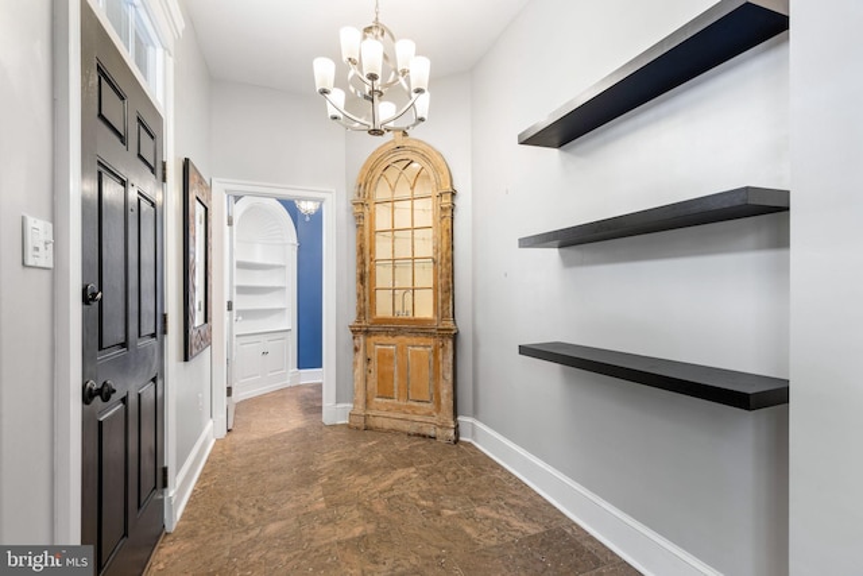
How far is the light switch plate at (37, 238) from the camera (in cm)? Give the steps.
Edge pixels: (37, 218), (38, 268)
Real span ≈ 12.4 cm
Span in pixels = sqrt((38 - 37)^2 + (268 - 218)^2) = 50 px
Focal length ≈ 410 px
Depth = focal length * real span / span in pixels = 410 * 12.4 / 50 = 101.7 cm
